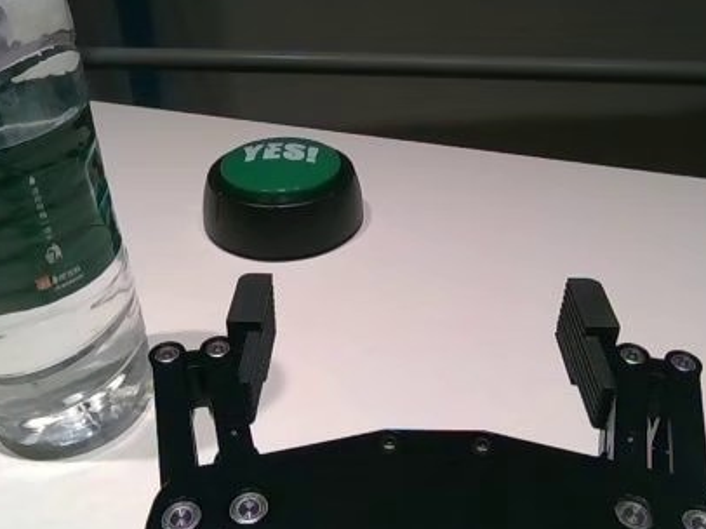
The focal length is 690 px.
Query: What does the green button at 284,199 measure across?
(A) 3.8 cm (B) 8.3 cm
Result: B
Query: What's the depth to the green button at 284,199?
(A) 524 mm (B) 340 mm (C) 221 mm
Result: B
